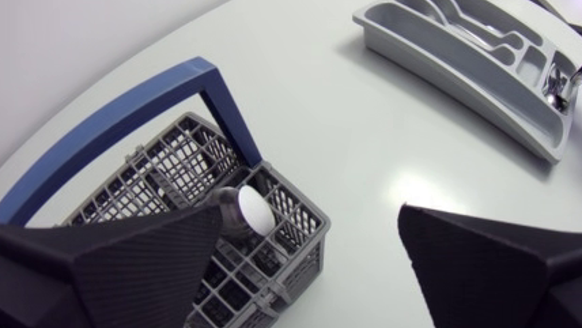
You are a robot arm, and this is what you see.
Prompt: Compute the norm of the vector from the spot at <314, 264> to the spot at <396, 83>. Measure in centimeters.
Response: Approximately 29 cm.

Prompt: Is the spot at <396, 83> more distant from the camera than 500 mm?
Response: No.

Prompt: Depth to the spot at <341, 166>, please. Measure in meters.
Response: Approximately 0.34 m.

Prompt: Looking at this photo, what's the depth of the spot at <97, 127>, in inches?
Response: Approximately 4 in.

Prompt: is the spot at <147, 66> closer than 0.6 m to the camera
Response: Yes.

